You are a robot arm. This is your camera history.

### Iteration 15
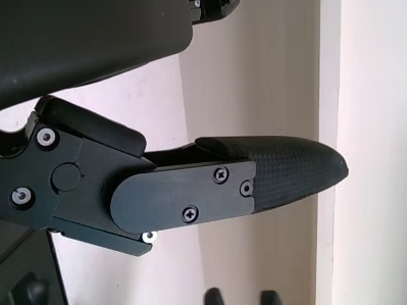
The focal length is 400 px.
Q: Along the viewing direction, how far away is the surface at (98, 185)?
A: About 0.080 metres from the camera.
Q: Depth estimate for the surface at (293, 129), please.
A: 0.519 metres.
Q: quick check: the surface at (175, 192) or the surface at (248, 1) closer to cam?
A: Closer: the surface at (175, 192)
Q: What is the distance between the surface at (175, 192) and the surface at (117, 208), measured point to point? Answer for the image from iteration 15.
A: About 0.013 metres, straight-line.

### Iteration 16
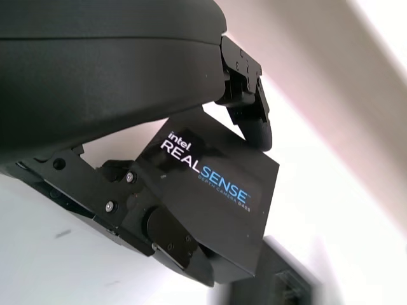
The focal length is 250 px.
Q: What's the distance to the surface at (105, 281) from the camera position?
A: About 0.165 metres from the camera.
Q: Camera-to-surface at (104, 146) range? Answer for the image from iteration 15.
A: 0.079 metres, roughly.
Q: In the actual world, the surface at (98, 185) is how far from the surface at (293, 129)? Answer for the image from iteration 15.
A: I get 0.461 metres.
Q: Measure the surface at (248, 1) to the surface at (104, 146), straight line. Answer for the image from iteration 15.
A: They're about 0.438 metres apart.
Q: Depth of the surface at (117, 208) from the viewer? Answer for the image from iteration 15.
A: It's 0.081 metres away.
